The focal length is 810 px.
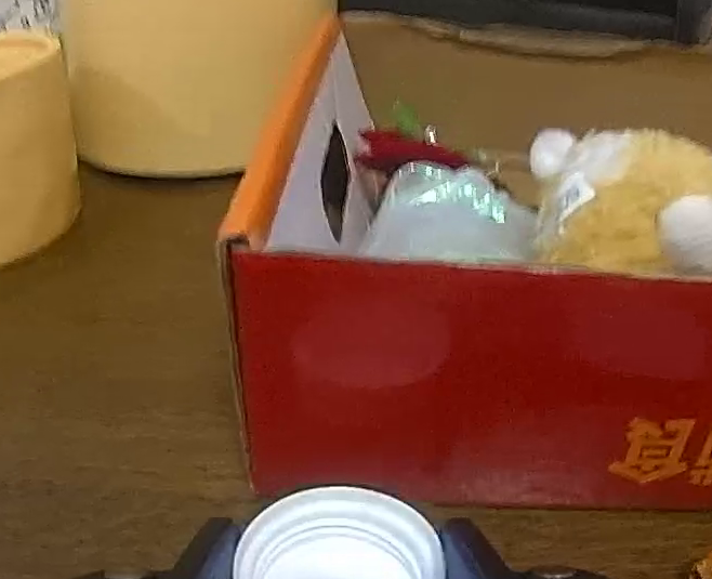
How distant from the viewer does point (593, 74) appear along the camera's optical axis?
35.0 centimetres

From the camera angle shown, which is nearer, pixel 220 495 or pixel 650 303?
pixel 650 303

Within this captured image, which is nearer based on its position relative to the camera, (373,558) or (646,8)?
(373,558)

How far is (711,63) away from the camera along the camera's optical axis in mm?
341

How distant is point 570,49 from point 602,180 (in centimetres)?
19.6

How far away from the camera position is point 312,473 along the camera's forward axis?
0.614 feet

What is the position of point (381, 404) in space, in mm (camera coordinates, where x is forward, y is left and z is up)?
(172, -5, -25)

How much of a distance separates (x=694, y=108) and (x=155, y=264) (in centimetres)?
25.3

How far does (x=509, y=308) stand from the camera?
156 mm

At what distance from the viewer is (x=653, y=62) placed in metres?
0.344

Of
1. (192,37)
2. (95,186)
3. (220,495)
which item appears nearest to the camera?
(220,495)

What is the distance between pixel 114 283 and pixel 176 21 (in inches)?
4.79

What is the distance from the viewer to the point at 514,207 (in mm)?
194

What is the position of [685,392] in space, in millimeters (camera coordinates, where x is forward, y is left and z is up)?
(164, -72, -22)

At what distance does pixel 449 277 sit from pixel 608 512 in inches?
3.21

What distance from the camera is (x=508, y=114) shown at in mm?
364

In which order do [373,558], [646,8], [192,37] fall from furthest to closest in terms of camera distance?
[646,8] > [192,37] > [373,558]

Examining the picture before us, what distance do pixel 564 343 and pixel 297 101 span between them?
0.382 ft

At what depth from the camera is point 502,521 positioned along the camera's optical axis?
187mm

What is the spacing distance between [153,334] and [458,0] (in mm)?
306

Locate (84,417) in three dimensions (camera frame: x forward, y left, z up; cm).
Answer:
(22.1, 7.8, -3.6)

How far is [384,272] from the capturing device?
154mm

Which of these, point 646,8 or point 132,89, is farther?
point 646,8
